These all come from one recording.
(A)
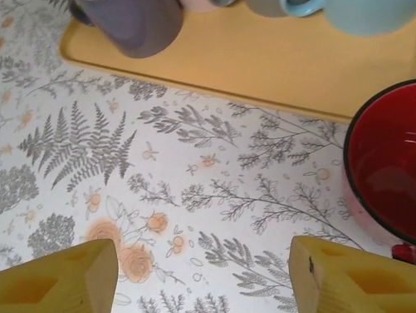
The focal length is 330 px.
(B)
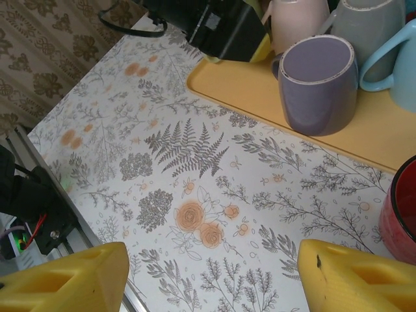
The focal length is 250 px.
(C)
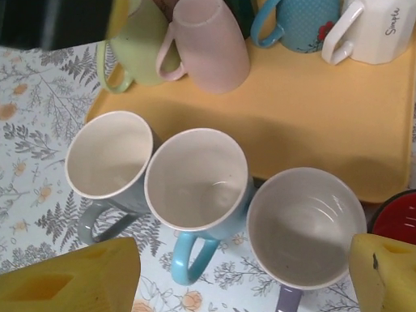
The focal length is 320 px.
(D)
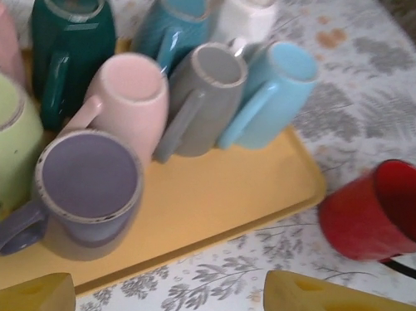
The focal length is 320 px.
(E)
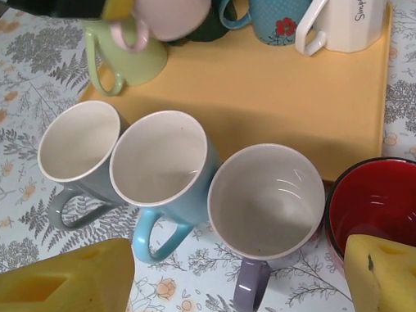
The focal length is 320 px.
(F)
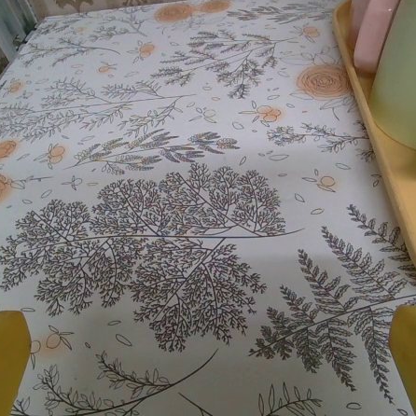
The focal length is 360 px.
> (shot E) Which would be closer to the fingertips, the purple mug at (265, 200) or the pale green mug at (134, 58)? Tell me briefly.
The purple mug sits closer.
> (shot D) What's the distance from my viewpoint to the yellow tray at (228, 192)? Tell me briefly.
Close to 35.0 centimeters.
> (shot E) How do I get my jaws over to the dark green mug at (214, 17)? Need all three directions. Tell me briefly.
About 2.5 centimeters left, 2.8 centimeters up and 37.2 centimeters forward.
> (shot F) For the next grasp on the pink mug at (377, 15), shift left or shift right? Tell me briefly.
For the pink mug at (377, 15), it's right.
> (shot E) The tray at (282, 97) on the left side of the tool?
No.
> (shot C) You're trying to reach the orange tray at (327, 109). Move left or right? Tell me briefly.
Should be right.
